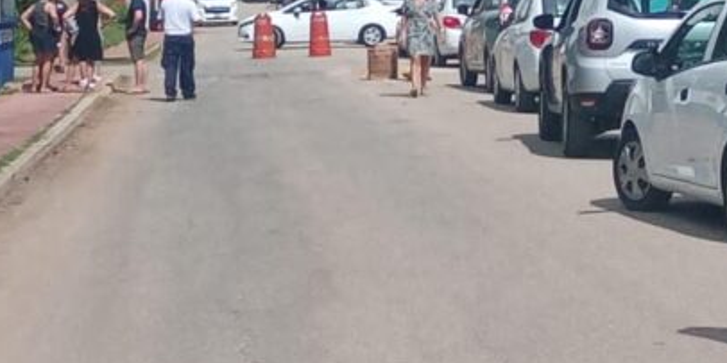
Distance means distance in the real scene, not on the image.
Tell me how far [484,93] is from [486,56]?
655 millimetres

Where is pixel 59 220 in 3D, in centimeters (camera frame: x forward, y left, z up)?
(1484, 235, -31)

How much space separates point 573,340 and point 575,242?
132 inches

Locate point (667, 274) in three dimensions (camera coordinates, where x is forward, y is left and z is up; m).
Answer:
(11.08, -1.78, -0.55)

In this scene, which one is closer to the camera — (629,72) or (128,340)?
(128,340)

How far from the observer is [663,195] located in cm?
1382

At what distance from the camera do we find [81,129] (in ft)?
78.0

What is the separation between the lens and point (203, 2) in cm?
7396

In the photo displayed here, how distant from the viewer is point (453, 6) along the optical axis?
3828 cm

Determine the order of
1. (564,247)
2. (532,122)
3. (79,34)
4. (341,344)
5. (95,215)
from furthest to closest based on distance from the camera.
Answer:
(79,34), (532,122), (95,215), (564,247), (341,344)

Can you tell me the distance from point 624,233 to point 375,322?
3.48 metres

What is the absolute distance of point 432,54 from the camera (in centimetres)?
2755

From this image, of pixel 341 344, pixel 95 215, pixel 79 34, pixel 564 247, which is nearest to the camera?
pixel 341 344

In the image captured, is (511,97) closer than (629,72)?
No

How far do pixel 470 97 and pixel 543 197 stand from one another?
12.8m

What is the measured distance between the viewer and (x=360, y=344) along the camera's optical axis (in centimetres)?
933

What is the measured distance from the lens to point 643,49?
1718 cm

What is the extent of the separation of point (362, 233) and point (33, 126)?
9892mm

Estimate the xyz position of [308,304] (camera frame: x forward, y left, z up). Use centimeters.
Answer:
(1048, 30, -68)

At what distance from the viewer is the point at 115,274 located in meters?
11.9

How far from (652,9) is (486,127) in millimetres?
4852

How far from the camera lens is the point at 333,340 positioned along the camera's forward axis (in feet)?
31.0

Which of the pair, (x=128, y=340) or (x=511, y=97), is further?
(x=511, y=97)
